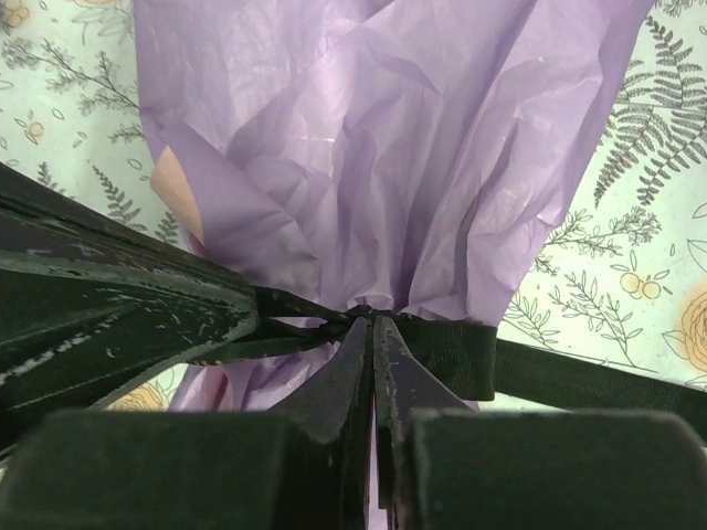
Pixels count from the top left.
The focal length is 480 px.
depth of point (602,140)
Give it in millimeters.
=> About 226 mm.
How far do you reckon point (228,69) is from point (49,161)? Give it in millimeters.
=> About 114 mm.
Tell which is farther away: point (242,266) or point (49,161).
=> Point (49,161).
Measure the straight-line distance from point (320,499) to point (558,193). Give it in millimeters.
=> About 164 mm.
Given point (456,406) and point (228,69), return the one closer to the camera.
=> Point (456,406).
